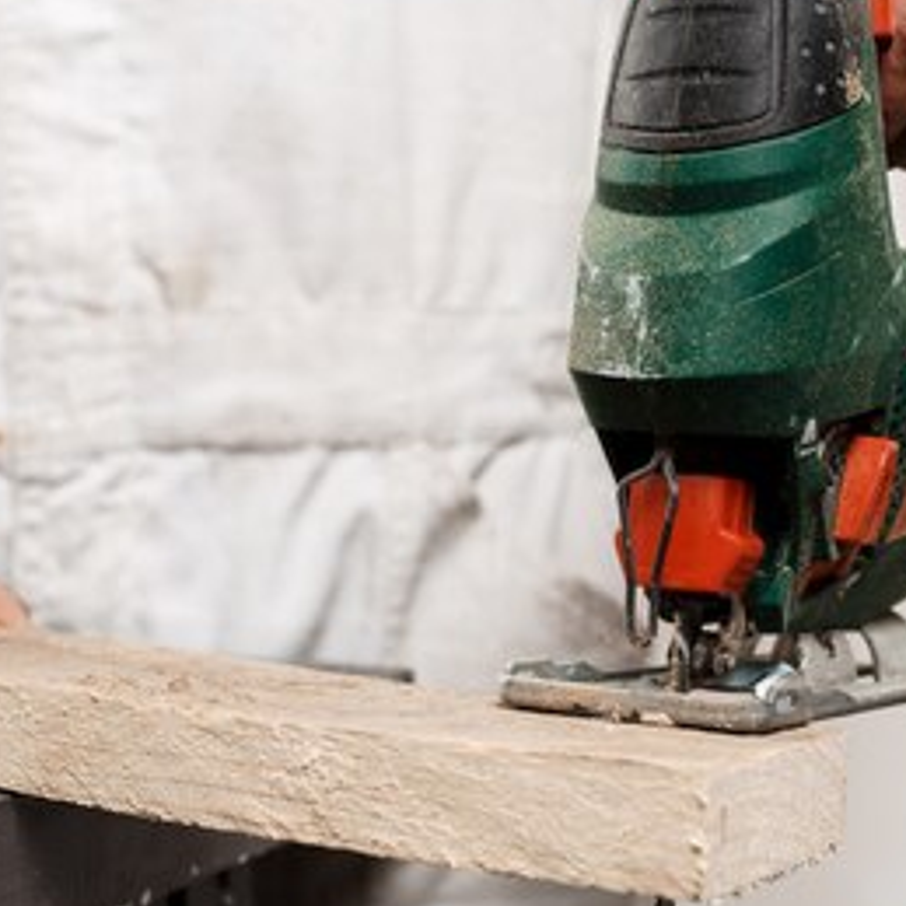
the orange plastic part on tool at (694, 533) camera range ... 65.4 cm
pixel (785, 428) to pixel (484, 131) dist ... 33.1 cm
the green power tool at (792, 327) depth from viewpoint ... 63.6 cm
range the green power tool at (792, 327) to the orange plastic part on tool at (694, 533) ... 5.4 cm
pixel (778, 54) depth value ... 63.1 cm
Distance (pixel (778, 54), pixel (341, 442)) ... 32.3 cm
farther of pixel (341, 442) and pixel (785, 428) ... pixel (341, 442)
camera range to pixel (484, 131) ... 94.3 cm
